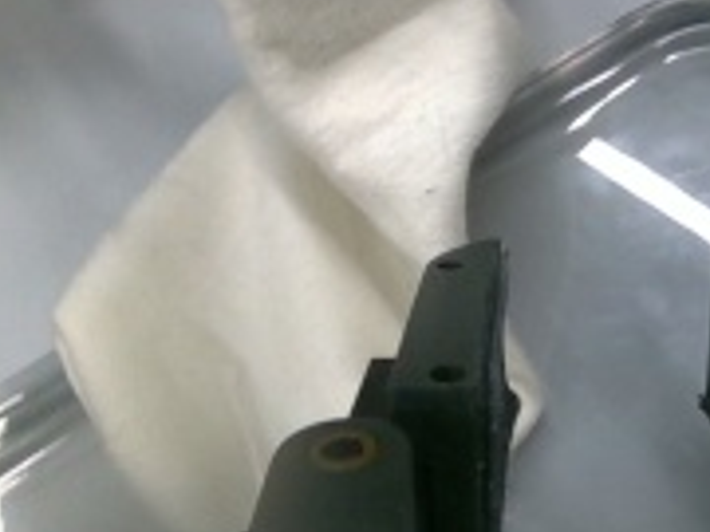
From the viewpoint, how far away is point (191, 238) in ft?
0.502

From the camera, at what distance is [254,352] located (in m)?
0.145

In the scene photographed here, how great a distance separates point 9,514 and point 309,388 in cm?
6.0

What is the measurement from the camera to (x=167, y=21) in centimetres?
20.4

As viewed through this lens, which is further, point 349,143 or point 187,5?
point 187,5

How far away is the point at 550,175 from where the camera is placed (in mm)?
149

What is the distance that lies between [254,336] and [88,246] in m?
0.054

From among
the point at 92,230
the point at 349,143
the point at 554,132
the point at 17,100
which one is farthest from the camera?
the point at 17,100

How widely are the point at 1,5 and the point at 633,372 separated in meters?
0.179

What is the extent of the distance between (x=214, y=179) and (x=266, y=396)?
3.9 centimetres

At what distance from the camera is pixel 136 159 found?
0.619ft

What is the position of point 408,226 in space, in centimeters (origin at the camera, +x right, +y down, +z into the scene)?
(0.8, -0.6, 12.3)

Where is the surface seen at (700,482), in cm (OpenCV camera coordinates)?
(5.1, 3.2, 11.9)

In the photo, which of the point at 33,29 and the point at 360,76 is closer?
the point at 360,76

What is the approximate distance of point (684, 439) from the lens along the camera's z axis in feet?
0.401

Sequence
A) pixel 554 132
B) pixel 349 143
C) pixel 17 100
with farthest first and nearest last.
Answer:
1. pixel 17 100
2. pixel 554 132
3. pixel 349 143

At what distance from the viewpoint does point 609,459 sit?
0.412 feet

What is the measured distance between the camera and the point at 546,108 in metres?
0.155

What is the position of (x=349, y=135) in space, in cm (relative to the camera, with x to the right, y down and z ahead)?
(0.0, -1.9, 13.0)

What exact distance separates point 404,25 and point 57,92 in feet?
0.333

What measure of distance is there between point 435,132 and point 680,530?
0.225ft

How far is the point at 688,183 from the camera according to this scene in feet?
0.456
